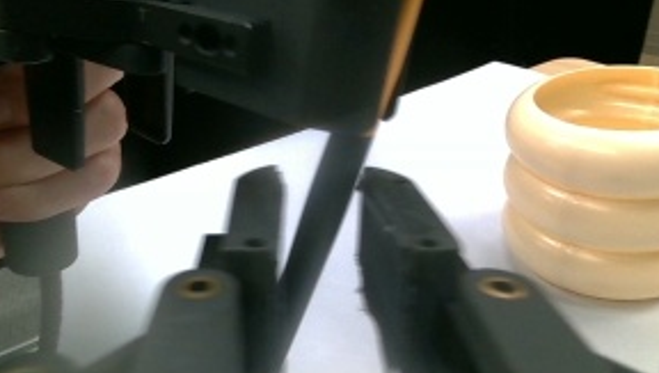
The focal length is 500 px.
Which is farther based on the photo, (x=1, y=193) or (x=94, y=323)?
(x=94, y=323)

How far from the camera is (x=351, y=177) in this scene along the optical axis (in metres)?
0.098

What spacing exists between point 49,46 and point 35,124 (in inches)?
1.18

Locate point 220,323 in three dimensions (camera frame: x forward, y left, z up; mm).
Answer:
(63, 14, -18)

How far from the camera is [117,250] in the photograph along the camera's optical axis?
1.276 ft

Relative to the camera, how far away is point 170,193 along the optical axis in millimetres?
457

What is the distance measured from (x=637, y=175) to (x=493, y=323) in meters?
0.203

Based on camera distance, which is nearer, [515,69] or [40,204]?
[40,204]

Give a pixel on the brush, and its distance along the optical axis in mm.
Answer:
[330,188], 87 mm

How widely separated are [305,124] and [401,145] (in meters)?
0.387

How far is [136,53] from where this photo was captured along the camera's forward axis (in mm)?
90

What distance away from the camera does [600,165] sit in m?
0.236

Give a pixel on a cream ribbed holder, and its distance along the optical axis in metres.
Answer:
(623, 179), 0.234 metres

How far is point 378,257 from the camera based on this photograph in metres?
0.087

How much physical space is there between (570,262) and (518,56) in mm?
1017

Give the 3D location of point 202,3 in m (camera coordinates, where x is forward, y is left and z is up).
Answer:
(0.086, 0.023, 0.033)

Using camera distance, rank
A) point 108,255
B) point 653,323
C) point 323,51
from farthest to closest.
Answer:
point 108,255
point 653,323
point 323,51

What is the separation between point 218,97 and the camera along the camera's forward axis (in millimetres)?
89

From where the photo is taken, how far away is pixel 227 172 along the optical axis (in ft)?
1.544
